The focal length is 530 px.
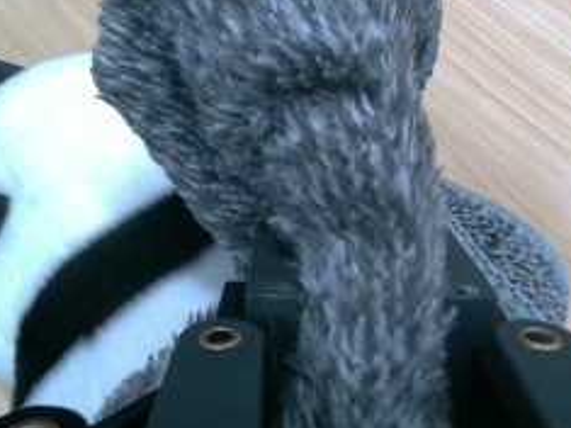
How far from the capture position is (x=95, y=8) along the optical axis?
1.103 feet

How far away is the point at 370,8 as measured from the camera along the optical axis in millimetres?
87

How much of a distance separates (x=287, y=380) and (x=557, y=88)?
10.86 inches

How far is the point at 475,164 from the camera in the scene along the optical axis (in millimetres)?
272

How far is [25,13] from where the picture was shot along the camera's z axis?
0.34 m

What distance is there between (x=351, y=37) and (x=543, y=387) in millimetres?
57

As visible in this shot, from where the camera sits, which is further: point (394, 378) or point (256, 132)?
point (256, 132)

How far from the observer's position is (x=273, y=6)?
0.09 metres

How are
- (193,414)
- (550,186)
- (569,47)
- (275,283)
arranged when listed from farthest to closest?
(569,47)
(550,186)
(275,283)
(193,414)

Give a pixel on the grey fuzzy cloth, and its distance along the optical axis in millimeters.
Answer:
(326,139), 82 millimeters

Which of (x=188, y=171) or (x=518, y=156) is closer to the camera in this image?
(x=188, y=171)

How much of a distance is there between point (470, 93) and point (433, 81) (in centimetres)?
2.1

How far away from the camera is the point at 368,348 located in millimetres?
73

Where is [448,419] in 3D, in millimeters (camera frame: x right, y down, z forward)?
(24, 30, 75)

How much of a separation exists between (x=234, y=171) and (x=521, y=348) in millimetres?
56

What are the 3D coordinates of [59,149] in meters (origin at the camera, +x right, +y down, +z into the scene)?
(-0.077, -0.022, 0.182)

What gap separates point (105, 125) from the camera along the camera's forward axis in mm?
184

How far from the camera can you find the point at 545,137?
0.28 meters
